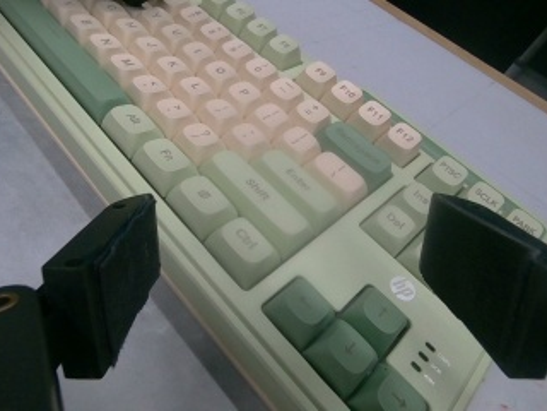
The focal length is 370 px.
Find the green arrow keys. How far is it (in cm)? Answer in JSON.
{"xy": [344, 329], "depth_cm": 11.7}
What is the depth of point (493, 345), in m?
0.073
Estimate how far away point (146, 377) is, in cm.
12.0
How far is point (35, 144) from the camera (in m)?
0.166
